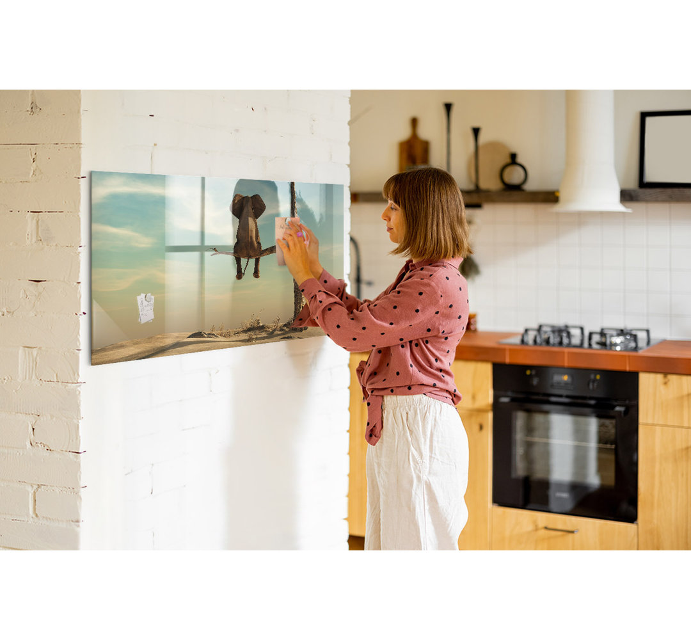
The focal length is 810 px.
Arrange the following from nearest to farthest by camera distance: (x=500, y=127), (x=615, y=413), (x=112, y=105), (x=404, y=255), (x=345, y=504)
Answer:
(x=112, y=105)
(x=404, y=255)
(x=345, y=504)
(x=615, y=413)
(x=500, y=127)

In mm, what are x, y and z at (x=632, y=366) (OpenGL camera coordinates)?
(1094, -177, -3084)

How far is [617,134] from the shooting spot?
11.9 feet

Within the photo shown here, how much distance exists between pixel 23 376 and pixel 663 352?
7.70ft

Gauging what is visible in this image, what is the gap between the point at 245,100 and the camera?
83.0 inches

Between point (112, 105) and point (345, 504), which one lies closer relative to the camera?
point (112, 105)

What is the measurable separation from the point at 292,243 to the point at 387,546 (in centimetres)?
84

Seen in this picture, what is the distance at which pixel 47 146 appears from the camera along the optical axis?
1787mm

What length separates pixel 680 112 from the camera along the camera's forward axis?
11.5ft

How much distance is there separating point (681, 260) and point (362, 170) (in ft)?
5.24

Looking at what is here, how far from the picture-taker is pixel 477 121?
12.8 feet

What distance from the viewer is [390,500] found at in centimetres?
211

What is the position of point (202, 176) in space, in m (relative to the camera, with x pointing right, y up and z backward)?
(-0.35, 0.36, -2.01)

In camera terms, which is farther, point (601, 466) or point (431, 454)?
point (601, 466)

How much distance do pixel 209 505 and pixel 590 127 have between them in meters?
2.36

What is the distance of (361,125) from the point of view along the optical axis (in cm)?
412

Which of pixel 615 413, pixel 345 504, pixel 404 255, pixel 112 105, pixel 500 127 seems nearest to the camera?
pixel 112 105

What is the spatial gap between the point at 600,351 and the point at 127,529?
197 cm

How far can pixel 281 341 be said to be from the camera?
227cm

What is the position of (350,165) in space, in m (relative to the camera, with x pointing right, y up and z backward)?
(0.03, 0.80, -4.20)

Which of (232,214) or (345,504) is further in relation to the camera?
(345,504)

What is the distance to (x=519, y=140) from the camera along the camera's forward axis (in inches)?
151

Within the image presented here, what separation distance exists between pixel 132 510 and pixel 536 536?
1.92m
